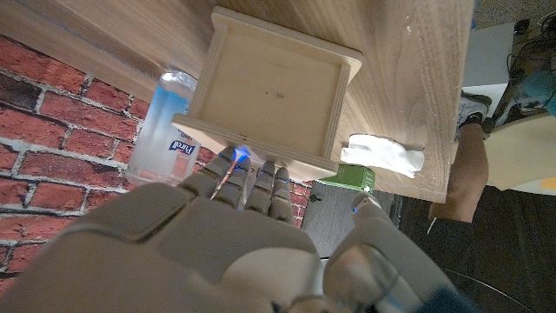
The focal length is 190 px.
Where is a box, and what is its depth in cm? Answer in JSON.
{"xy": [275, 87], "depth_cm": 15.3}
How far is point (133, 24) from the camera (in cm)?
24.0
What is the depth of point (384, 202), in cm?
204.7
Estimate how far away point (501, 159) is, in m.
1.234
